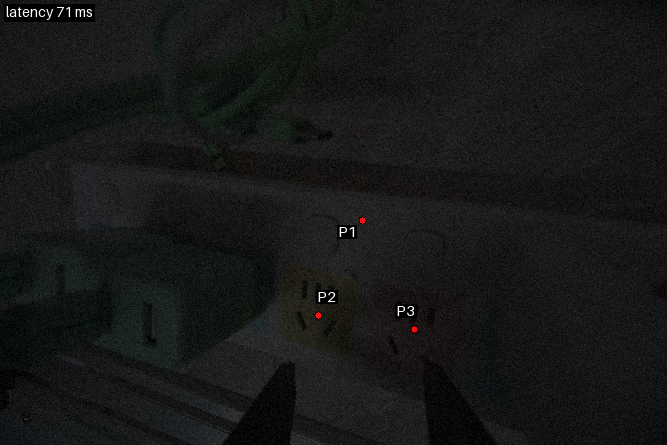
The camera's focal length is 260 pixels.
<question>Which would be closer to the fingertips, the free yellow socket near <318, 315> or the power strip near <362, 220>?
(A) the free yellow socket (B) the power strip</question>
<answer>(A) the free yellow socket</answer>
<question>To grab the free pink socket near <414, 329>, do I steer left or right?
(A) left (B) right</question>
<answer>(B) right</answer>
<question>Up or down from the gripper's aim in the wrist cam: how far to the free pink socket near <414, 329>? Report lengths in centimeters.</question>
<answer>up by 0.7 centimetres</answer>
